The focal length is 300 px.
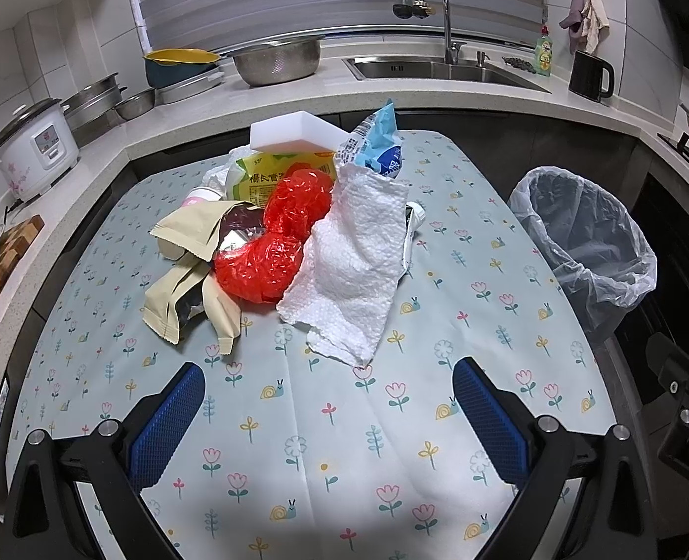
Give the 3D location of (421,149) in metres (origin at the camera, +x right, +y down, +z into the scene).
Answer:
(0.132, -0.219, 0.471)

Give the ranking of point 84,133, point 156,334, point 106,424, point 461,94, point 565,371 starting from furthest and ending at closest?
point 84,133 > point 461,94 > point 156,334 > point 565,371 > point 106,424

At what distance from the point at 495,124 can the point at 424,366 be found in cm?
64.8

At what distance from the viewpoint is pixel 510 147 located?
0.649 metres

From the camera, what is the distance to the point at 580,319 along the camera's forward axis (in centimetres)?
30.1

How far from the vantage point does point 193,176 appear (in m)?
0.503

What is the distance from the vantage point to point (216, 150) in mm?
581

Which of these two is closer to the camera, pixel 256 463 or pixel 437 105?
pixel 256 463

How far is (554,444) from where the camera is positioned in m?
0.057

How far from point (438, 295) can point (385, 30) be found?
113.3 centimetres

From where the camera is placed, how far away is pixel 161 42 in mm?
752

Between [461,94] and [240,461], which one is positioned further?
[461,94]

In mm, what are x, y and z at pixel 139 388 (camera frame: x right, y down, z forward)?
(-196, 107, 231)

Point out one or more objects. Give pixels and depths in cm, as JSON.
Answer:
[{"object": "counter", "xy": [325, 446], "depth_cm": 19.8}]

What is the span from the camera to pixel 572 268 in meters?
0.284

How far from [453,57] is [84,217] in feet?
3.922

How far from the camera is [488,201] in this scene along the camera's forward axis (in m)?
0.363

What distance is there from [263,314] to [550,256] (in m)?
0.335
